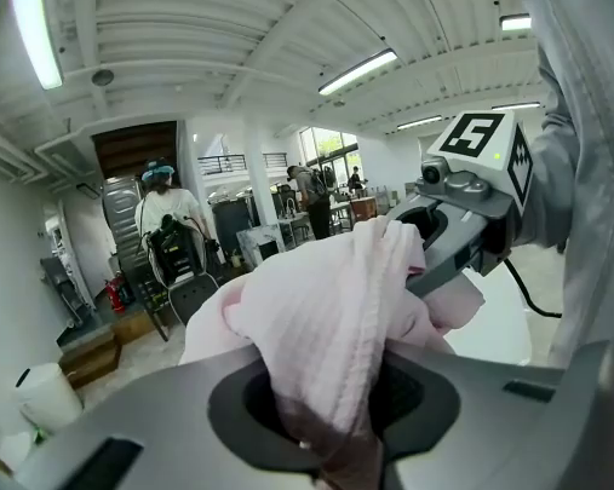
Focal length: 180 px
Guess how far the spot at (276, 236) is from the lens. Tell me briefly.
Depth: 260cm.
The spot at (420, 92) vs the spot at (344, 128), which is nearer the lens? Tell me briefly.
The spot at (420, 92) is closer.
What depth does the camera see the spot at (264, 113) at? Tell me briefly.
The camera is 282cm from the spot at (264, 113).
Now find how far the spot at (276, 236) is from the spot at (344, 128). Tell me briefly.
I get 368cm.
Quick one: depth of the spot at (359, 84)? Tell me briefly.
The depth is 251cm.
